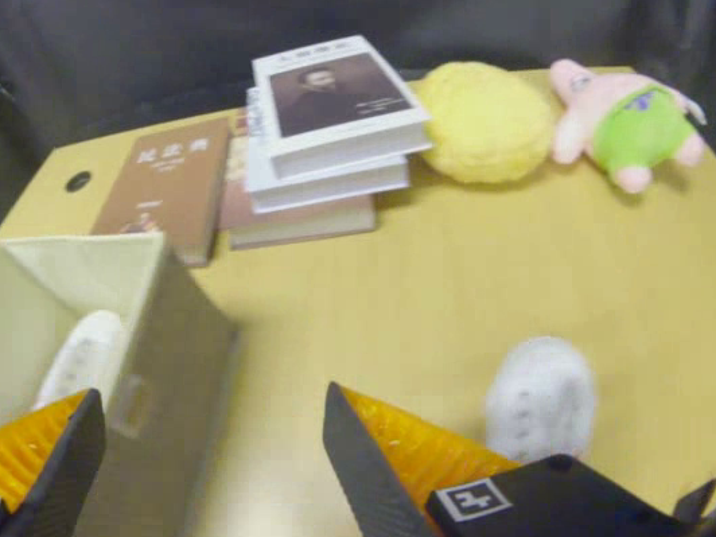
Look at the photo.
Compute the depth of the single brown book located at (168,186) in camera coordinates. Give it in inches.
The depth is 20.0 in.
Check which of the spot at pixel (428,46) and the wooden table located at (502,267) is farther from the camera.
It would be the spot at pixel (428,46).
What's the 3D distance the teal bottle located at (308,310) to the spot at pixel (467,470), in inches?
I don't see a teal bottle.
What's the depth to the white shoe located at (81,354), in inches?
Approximately 13.9 in.
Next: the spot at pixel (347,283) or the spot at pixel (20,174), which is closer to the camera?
The spot at pixel (347,283) is the nearer one.
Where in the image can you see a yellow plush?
(487,120)
